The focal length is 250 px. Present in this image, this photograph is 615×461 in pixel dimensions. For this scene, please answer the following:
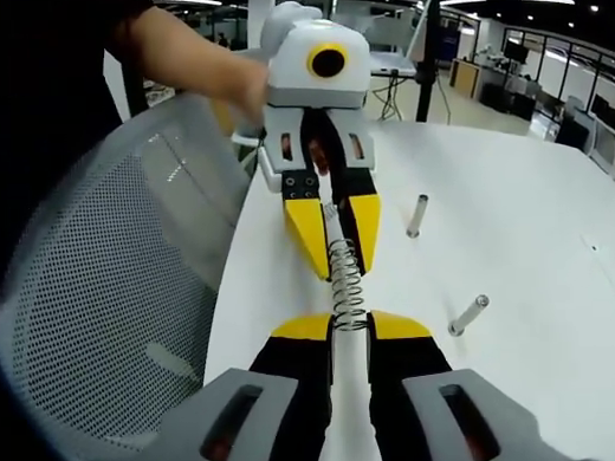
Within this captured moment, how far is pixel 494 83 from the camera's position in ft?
10.73

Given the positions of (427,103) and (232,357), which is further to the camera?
(427,103)

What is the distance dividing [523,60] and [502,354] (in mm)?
5353

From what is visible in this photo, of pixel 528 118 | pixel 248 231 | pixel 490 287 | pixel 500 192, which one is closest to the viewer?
pixel 490 287

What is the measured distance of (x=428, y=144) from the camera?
476mm

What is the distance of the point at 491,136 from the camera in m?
0.53

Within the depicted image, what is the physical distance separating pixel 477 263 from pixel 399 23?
573.9cm

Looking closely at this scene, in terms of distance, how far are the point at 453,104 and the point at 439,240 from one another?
447.6cm

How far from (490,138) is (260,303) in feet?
2.24

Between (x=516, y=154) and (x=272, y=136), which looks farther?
(x=516, y=154)

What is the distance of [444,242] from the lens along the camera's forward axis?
0.904 feet

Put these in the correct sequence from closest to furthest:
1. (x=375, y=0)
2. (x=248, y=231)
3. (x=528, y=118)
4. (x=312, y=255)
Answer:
(x=312, y=255), (x=248, y=231), (x=528, y=118), (x=375, y=0)

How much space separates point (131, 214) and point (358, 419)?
260mm

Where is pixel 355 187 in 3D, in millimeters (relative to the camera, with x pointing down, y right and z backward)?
(-28, 31, -161)

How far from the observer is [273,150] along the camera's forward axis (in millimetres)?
163

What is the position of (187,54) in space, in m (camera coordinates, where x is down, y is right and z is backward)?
(-0.199, -0.153, -0.219)

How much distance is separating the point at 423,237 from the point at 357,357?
171mm

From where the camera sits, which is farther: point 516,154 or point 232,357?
point 516,154

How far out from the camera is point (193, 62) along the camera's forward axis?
222 millimetres

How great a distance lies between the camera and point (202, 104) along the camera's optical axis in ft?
0.99

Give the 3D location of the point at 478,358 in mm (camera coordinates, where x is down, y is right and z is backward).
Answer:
(125, 149, -168)

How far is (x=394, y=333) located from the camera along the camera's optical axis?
8.7cm

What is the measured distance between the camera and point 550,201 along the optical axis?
31.7 cm
